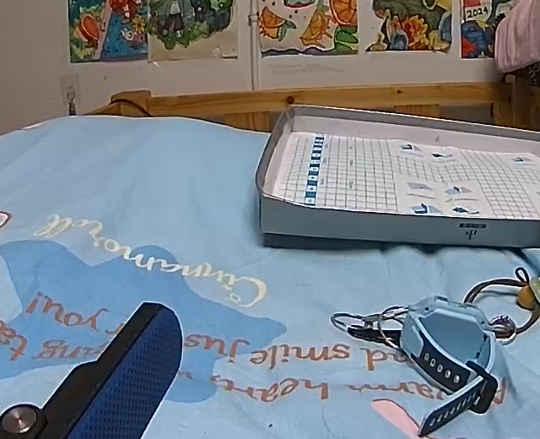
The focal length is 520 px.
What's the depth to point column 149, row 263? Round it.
0.40 meters.

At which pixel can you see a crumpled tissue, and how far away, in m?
Can't see any crumpled tissue.

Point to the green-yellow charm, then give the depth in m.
column 529, row 300, 0.35 meters

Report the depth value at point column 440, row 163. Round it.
0.58 meters.

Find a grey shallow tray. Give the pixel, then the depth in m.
column 407, row 232, 0.43 meters

